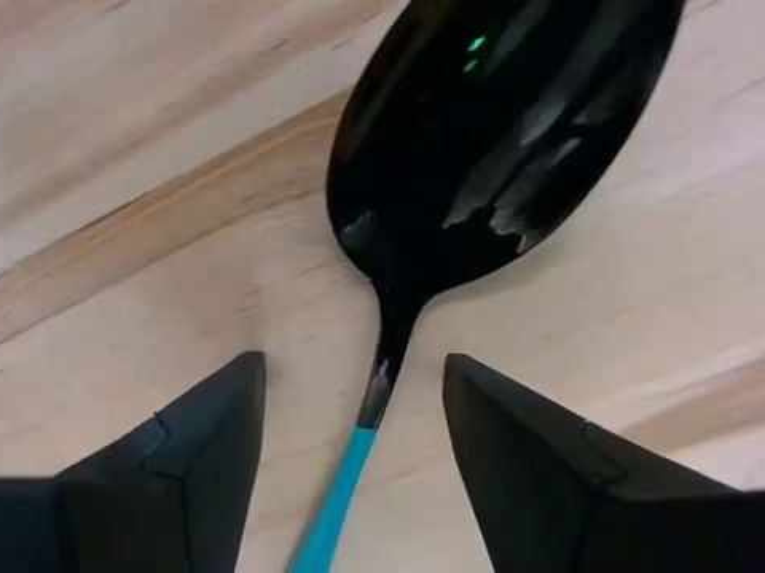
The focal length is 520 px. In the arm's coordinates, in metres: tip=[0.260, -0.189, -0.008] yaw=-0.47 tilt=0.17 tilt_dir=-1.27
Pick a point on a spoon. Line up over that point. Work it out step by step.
Spoon: at (485, 144)
Going straight down, the gripper lands at: (360, 381)
Error right in the image ≈ 0.017 m
Error up in the image ≈ 0.051 m
Image right, in the arm's axes = (cos(yaw), sin(yaw)) = (cos(-0.47), sin(-0.47)) = (0.892, -0.453)
Image up, in the arm's axes = (-sin(yaw), cos(yaw)) = (0.453, 0.892)
Move = error right × image right + error up × image up = 0.017 × (0.892, -0.453) + 0.051 × (0.453, 0.892) = (0.038, 0.038) m
Goal = tip + move = (0.260, -0.189) + (0.038, 0.038) = (0.298, -0.151) m
Length of the move = √(0.038² + 0.038²) = 0.054 m
Lined up before the move (within 0.02 m)? 0.054 ≥ 0.02, so no
